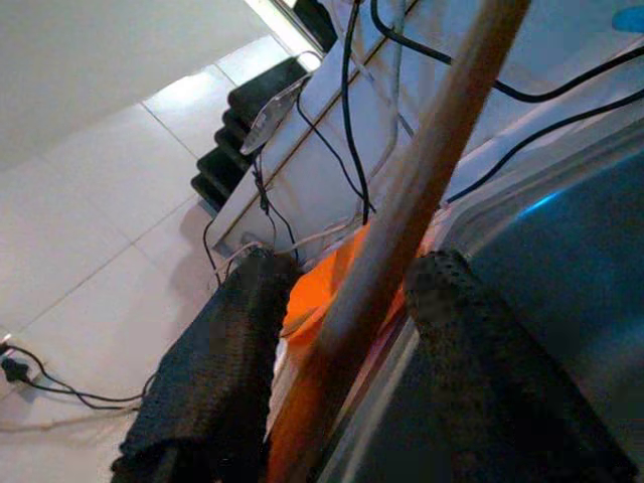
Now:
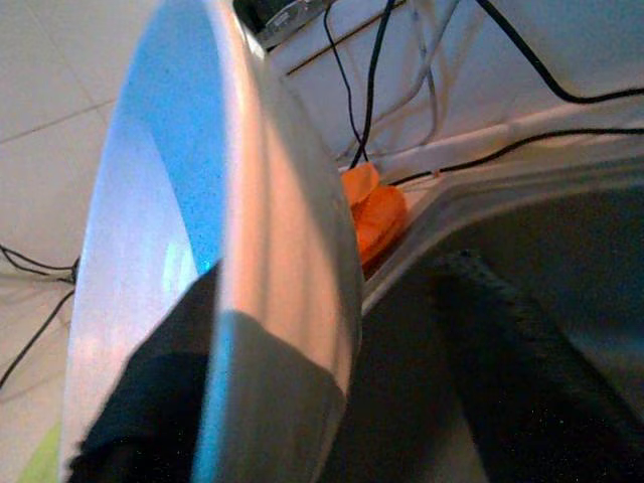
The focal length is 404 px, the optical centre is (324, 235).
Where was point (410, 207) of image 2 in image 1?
[427, 246]
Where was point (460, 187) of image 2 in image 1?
[470, 211]
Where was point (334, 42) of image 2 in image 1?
[313, 124]
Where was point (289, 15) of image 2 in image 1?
[266, 115]
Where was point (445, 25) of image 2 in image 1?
[401, 75]
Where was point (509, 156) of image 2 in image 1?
[508, 167]
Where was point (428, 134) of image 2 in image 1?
hidden
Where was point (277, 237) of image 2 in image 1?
moved
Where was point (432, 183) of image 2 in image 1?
[443, 216]
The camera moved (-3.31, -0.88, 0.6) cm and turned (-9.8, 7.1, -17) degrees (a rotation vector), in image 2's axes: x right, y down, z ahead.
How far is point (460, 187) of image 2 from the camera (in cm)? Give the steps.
In image 1: (470, 211)
Lens distortion: small
Corrected for the turn = (470, 211) rotated by (9.8, -7.1, 17) degrees = (429, 180)
Parallax in x = 429 − 460 = -31 px
Pixels from centre = 429 − 324 = 105 px
Depth = (focal length × move right − pixels from centre × move ahead) ÷ parallax = (404 × (-3.31) − 105 × 0.6) ÷ (-31) = (-1337.24 − 63) ÷ (-31) = -1400.24 ÷ (-31) = 45.2 cm
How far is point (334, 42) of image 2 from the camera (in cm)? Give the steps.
In image 1: (313, 124)
Lens distortion: small
Corrected for the turn = (313, 124) rotated by (9.8, -7.1, 17) degrees = (307, 39)
Parallax in x = 307 − 334 = -27 px
Pixels from centre = 307 − 324 = -17 px
Depth = (focal length × move right − pixels from centre × move ahead) ÷ parallax = (404 × (-3.31) − (-17) × 0.6) ÷ (-27) = (-1337.24 − (-10.2)) ÷ (-27) = -1327.04 ÷ (-27) = 49.1 cm
